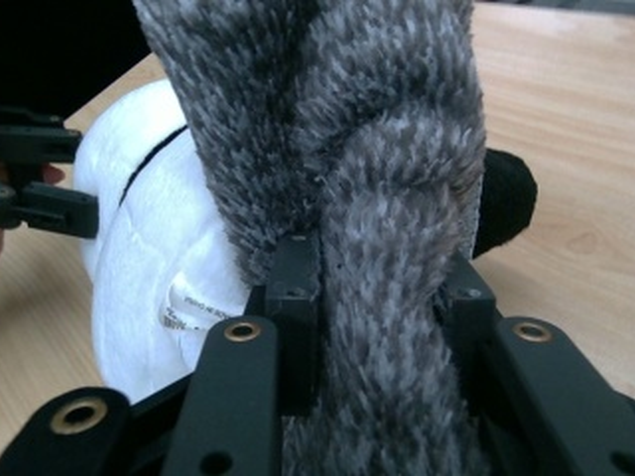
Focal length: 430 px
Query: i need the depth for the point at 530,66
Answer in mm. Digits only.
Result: 298
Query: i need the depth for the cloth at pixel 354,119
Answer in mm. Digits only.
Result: 85
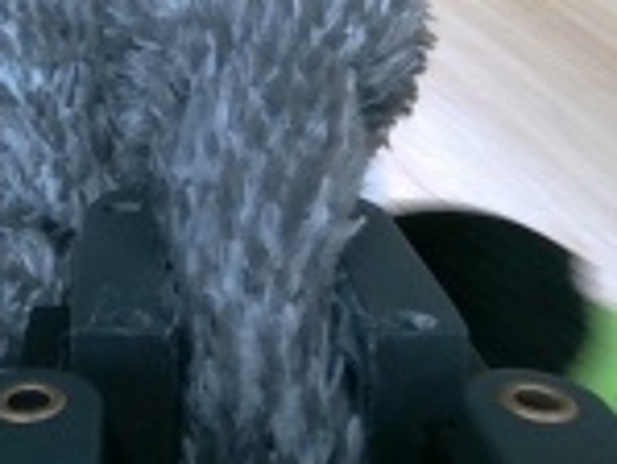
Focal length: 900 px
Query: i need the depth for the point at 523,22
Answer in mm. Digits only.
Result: 254
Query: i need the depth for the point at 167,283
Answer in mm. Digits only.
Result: 82
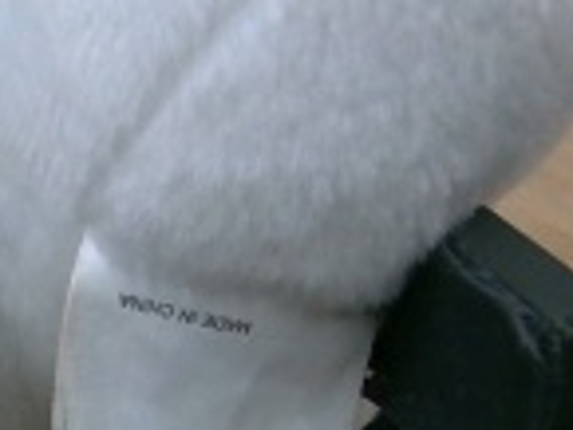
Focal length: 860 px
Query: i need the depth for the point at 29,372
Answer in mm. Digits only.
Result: 106
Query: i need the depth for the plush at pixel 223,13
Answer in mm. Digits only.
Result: 88
